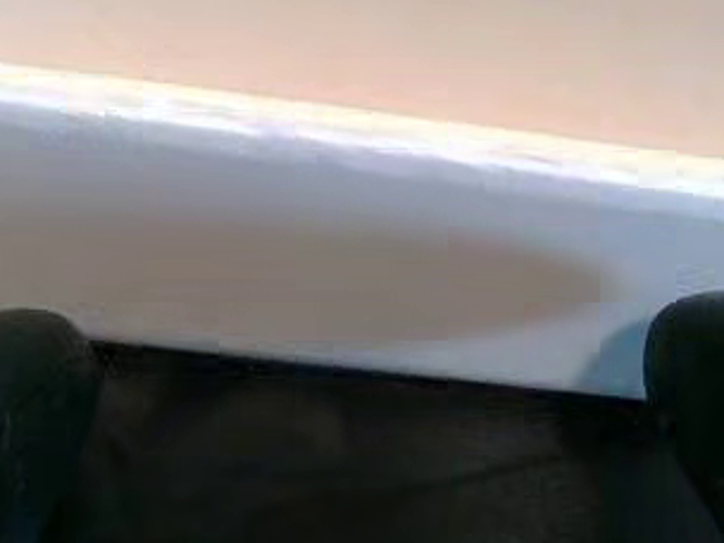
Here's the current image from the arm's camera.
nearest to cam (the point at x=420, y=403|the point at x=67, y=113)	the point at x=67, y=113
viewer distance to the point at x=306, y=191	89 millimeters
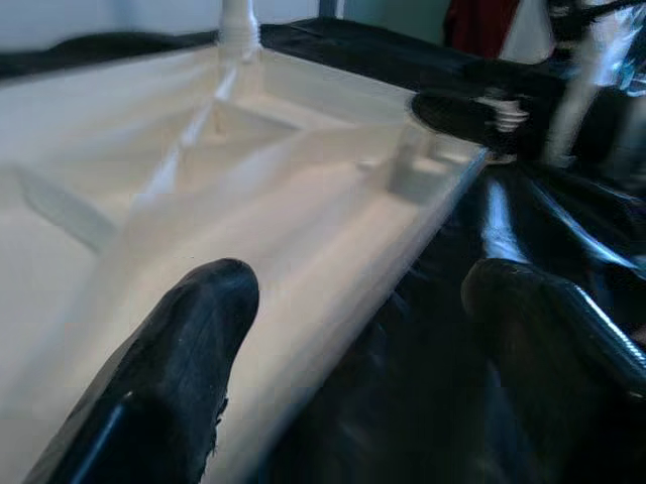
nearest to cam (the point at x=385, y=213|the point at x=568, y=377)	the point at x=568, y=377
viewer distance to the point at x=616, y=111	215 millimeters
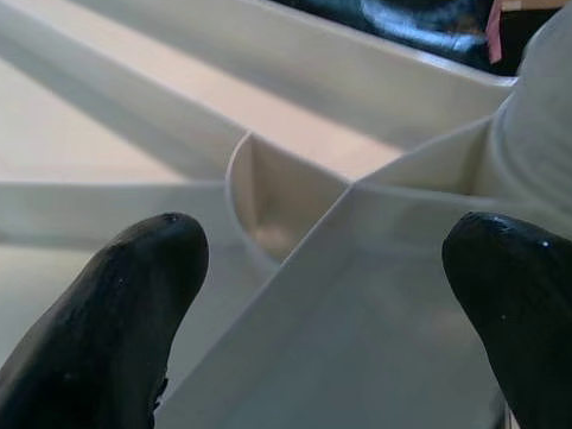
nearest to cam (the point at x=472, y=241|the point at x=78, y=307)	the point at x=78, y=307
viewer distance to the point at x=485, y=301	87 millimeters
